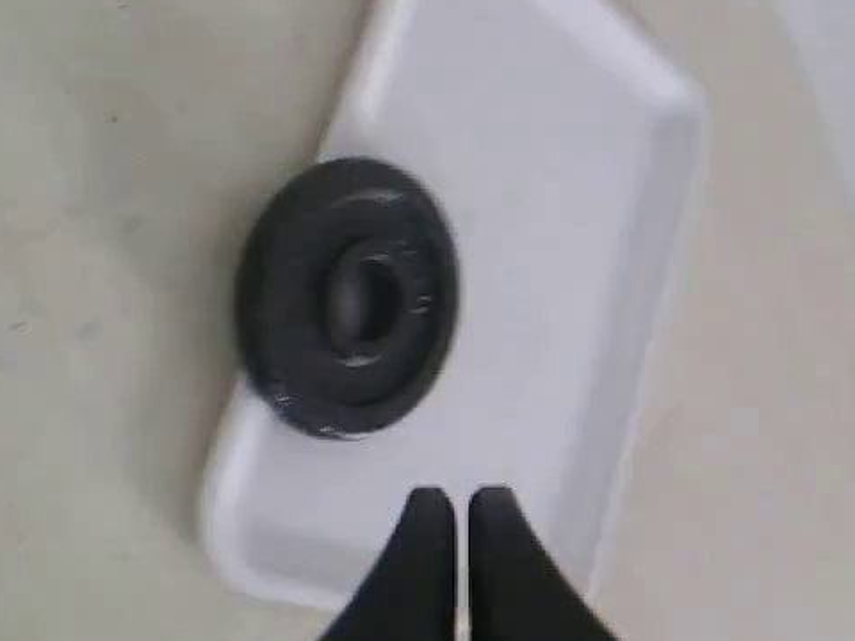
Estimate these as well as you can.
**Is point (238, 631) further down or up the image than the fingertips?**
down

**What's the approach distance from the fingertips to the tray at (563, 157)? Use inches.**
11.3 inches

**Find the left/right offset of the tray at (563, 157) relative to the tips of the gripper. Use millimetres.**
45 millimetres right

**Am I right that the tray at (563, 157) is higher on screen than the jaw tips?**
yes

